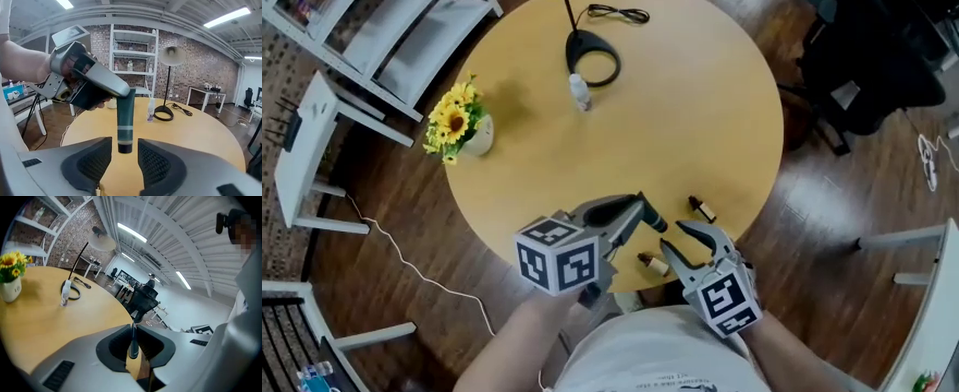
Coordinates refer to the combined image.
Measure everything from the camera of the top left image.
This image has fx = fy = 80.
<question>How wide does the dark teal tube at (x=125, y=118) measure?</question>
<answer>25 mm</answer>
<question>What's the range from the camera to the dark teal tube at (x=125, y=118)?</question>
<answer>132 mm</answer>
